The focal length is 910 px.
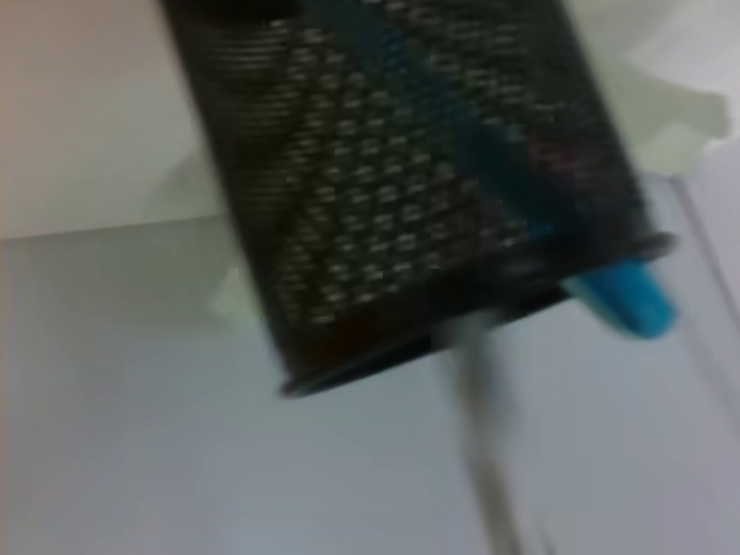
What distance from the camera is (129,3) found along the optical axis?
21.7 centimetres

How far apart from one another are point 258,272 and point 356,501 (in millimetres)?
270

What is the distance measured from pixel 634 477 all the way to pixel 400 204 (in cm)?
48.8

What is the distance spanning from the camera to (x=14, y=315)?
0.338 metres

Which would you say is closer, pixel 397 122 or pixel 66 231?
pixel 397 122

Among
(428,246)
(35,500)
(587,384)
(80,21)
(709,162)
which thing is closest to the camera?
(428,246)

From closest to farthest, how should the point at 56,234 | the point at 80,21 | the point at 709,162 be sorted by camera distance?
the point at 80,21 < the point at 56,234 < the point at 709,162

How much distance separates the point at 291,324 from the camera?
16.5 cm

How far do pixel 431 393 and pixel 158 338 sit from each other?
0.165 meters

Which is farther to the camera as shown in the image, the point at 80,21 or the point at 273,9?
the point at 80,21

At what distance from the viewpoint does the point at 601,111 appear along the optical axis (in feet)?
0.543

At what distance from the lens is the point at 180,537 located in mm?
352

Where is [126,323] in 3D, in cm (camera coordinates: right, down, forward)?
(-9.9, 1.9, 37.0)

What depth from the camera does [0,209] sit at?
1.036 feet

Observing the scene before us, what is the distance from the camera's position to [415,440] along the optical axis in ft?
1.516

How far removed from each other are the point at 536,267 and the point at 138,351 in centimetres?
25.5

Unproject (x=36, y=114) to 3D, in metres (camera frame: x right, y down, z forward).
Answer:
(-0.095, -0.046, 0.256)

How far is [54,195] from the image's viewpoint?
1.058 ft

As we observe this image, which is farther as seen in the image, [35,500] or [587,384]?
[587,384]

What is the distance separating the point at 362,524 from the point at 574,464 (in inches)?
7.17

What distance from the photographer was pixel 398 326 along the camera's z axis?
0.494 ft

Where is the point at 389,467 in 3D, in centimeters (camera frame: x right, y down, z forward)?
(0.9, 9.1, 44.2)

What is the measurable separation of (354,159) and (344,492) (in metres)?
0.286
